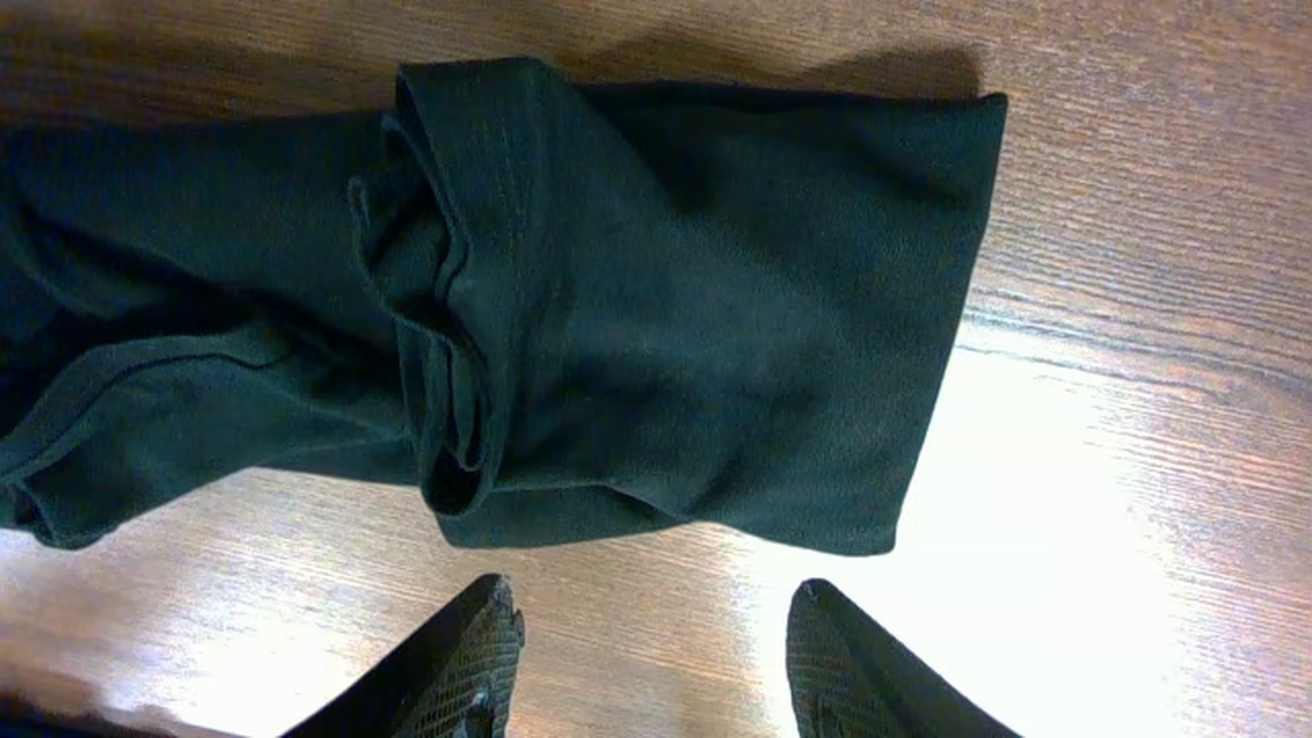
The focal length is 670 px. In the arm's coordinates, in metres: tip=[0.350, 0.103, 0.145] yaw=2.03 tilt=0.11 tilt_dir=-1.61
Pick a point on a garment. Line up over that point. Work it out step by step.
Garment: pixel (548, 298)
Going straight down, the gripper lands at: (689, 328)
Error right in the picture ≈ -0.044 m
Error up in the picture ≈ 0.011 m
Picture right, in the arm's axes = (cos(yaw), sin(yaw)) = (cos(2.03), sin(2.03)) = (-0.443, 0.896)
Picture up, in the arm's axes = (-sin(yaw), cos(yaw)) = (-0.896, -0.443)
Move = error right × picture right + error up × picture up = -0.044 × (-0.443, 0.896) + 0.011 × (-0.896, -0.443) = (0.010, -0.044) m
Target = tip + move = (0.350, 0.103) + (0.010, -0.044) = (0.360, 0.059) m
Distance to move = √(0.010² + (-0.044)²) = 0.045 m
Lined up before moving (within 0.02 m)? 0.045 ≥ 0.02, so no
